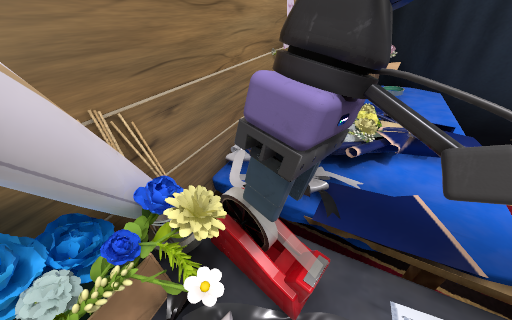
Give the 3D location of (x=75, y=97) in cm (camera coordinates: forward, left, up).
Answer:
(23.3, 21.3, 7.4)

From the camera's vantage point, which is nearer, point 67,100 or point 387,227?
point 67,100

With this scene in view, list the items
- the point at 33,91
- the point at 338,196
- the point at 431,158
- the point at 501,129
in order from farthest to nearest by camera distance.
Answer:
the point at 501,129
the point at 431,158
the point at 338,196
the point at 33,91

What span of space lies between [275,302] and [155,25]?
1.396 ft

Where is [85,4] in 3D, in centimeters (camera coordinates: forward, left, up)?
(22.3, 19.3, 17.6)

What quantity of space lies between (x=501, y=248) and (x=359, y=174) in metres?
0.23

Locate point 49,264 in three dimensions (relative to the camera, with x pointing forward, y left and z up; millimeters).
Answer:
(179, 188, -95)

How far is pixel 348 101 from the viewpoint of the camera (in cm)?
12.4

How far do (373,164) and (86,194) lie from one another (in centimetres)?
52.8

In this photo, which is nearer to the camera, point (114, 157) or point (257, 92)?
point (257, 92)

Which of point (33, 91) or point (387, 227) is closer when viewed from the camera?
point (33, 91)

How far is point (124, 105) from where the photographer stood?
0.28 meters

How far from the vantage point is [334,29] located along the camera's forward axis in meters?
0.10

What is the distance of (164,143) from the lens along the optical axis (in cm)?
35.4

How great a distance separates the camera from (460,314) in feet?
0.78

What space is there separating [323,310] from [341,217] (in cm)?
15.7

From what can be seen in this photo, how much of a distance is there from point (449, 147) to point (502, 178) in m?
0.02

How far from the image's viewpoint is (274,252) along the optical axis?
11.17 inches

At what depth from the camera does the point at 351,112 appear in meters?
0.15

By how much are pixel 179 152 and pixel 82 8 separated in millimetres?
233

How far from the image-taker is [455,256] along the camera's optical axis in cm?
29.0

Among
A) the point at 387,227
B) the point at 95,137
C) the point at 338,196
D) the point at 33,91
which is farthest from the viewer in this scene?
the point at 338,196

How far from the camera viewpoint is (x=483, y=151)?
81mm
